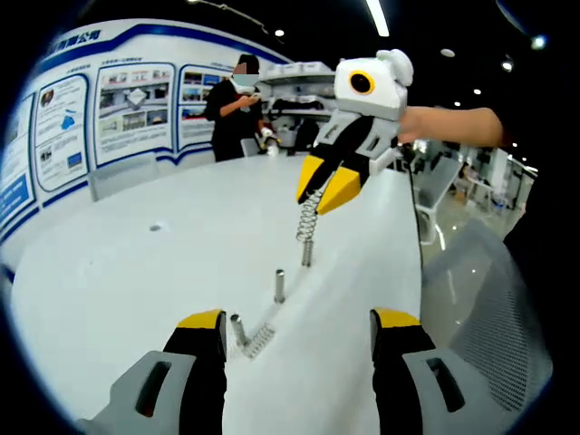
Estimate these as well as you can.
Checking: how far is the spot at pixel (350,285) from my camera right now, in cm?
30.6
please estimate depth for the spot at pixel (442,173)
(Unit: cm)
94.5
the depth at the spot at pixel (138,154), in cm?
141.6
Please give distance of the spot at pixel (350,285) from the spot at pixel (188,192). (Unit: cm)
64.4
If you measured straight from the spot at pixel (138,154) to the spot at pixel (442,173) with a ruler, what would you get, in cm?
266.6
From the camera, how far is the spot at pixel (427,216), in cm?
103.2
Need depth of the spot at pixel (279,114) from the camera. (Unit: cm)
236.9
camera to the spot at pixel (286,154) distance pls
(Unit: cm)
151.5
